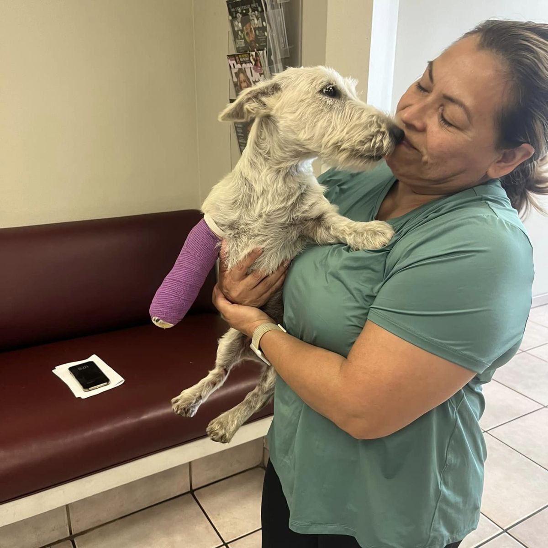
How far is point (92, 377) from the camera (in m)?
2.086
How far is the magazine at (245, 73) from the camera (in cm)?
217.4
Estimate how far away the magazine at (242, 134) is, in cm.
235.2
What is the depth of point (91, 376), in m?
2.078
